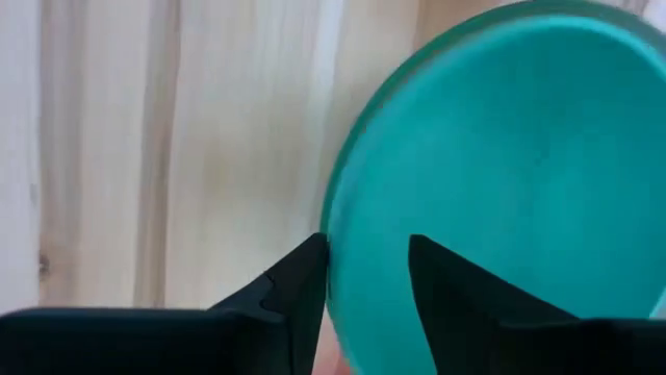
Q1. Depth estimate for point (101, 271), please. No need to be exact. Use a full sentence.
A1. From the viewpoint of this photo, point (101, 271) is 7 inches away.

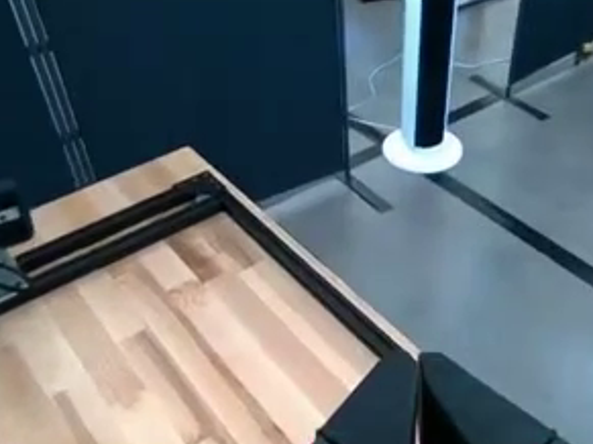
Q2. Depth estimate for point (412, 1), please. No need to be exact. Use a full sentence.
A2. From the viewpoint of this photo, point (412, 1) is 80 inches away.

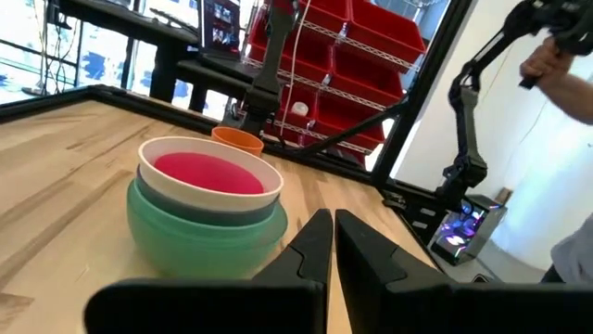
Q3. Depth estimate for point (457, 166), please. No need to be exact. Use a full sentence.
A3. From the viewpoint of this photo, point (457, 166) is 33 inches away.

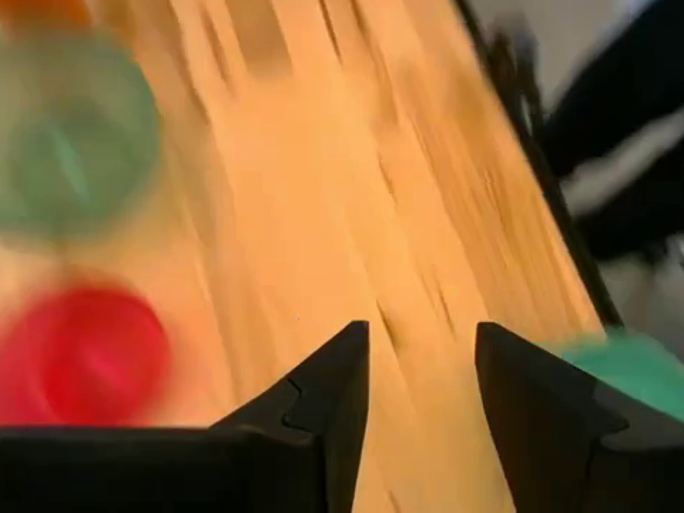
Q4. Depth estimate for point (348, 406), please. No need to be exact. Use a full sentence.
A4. From the viewpoint of this photo, point (348, 406) is 3 inches away.

